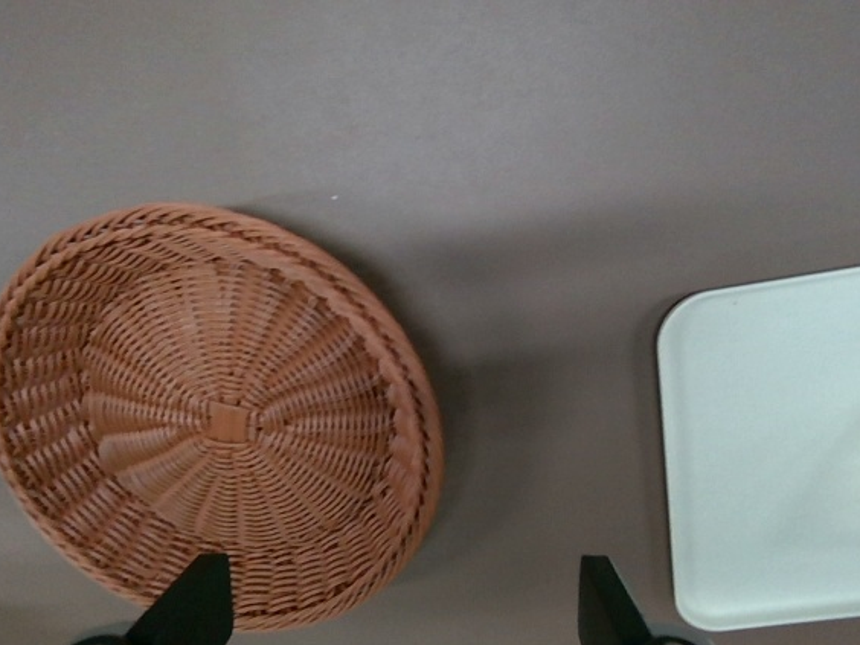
<question>Give me the fingertip distance to the reddish-brown basket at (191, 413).
[1] 29.8cm
[2] 93.9cm
[3] 52.9cm
[4] 166.8cm</question>
<answer>1</answer>
